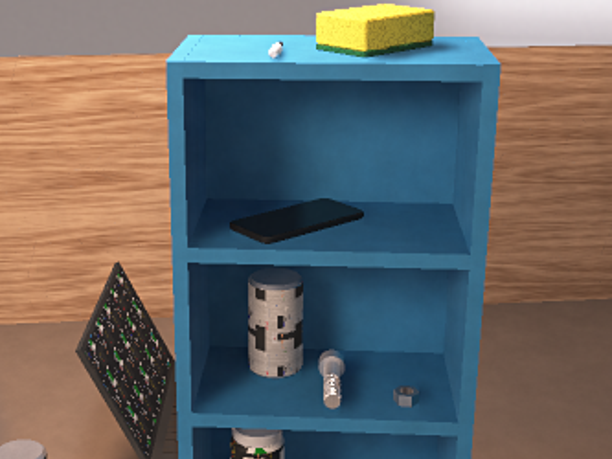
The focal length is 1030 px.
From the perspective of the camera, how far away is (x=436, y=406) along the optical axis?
119.5 cm

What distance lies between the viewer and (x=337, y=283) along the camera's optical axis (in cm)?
129.9

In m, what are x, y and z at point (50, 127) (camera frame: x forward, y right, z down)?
(1.790, -0.448, -0.179)

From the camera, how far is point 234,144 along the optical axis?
1.24 m

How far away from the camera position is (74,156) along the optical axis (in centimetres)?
181.3

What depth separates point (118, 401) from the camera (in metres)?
1.43

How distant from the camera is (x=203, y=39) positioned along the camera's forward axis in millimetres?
1169

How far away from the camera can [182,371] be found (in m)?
1.15

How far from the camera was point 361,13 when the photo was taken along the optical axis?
1089 mm

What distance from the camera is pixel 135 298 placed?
1.68 m
